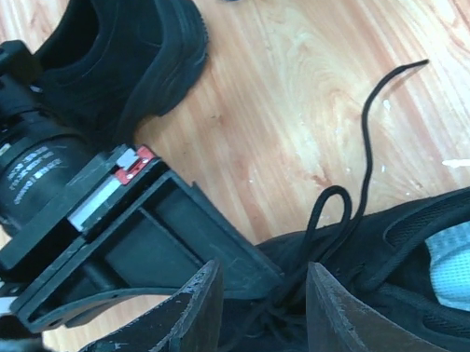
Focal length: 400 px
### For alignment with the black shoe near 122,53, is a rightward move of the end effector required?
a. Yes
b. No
b

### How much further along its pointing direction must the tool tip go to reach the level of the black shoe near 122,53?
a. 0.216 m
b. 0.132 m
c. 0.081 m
a

